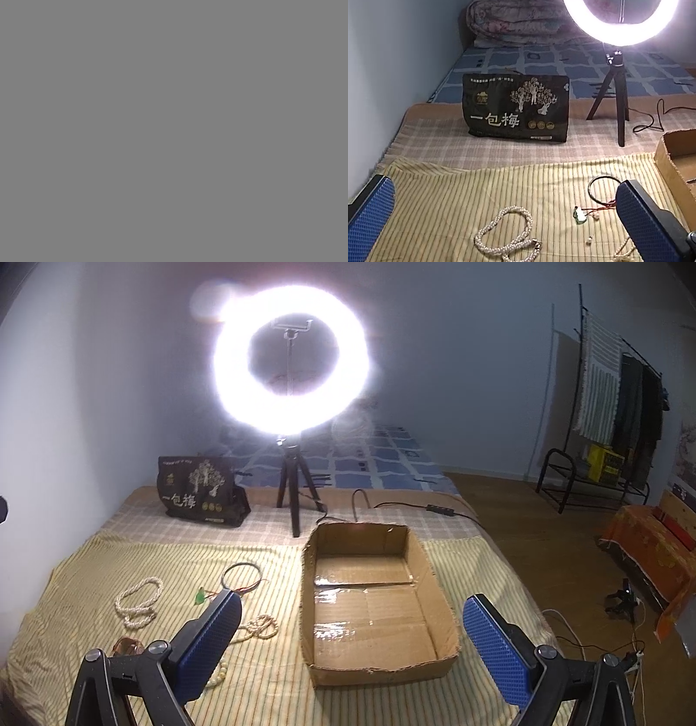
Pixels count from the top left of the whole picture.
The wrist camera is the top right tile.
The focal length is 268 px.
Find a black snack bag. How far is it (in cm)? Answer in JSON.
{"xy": [517, 109], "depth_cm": 58.1}
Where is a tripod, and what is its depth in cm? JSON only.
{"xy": [620, 93], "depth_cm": 54.9}
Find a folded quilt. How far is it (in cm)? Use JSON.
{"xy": [519, 11], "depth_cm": 122.7}
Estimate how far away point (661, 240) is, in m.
0.067
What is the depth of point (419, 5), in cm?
80.6
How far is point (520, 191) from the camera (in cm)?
45.9
